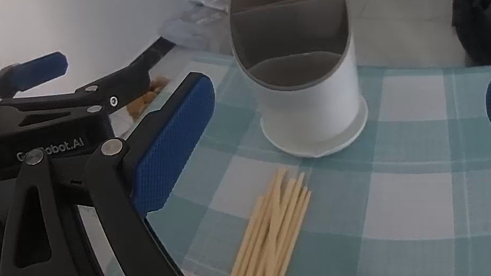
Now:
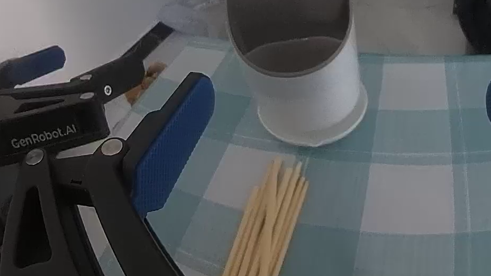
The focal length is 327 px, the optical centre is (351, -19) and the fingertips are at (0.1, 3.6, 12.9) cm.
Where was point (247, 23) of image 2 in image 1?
[250, 39]
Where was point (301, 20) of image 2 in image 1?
[302, 36]
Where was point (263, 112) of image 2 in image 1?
[266, 124]
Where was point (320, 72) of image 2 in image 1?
[321, 85]
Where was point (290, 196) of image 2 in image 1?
[293, 205]
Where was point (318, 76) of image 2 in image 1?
[319, 89]
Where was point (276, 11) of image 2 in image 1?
[279, 27]
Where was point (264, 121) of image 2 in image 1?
[268, 133]
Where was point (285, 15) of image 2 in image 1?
[287, 30]
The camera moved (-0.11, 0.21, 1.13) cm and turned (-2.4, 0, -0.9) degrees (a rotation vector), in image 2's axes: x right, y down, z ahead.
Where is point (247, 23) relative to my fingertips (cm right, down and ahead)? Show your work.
Match in image 1: (250, 39)
Lens distortion: small
With the camera's turn undone = (250, 39) rotated by (2.4, 0, 0.9) degrees = (250, 23)
Disparity in x = 250 - 247 = 3 px, too small to triangulate
Depth ≈ 28.5 cm
Right of the camera ≈ -9.5 cm
Down from the camera ≈ 3.7 cm
From the fingertips = (right, down, depth) - fingertips = (-9.5, 3.7, 28.5) - (0.1, 3.6, 12.9) = (-9.6, 0.1, 15.6) cm
Between the fingers? no
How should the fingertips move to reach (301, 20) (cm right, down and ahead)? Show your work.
Match in image 1: (302, 36)
Lens distortion: small
With the camera's turn undone = (302, 36) rotated by (2.4, 0, 0.9) degrees = (302, 21)
Disparity in x = 302 - 301 = 1 px, too small to triangulate
Depth ≈ 29.5 cm
Right of the camera = (x - centre x) × depth / focal length = (301 - 351) × 29.5 / 327 = -4.5 cm
Down from the camera = (y - centre y) × depth / focal length = (20 - (-19)) × 29.5 / 327 = 3.5 cm
From the fingertips = (right, down, depth) - fingertips = (-4.5, 3.5, 29.5) - (0.1, 3.6, 12.9) = (-4.6, -0.1, 16.6) cm
Between the fingers? no
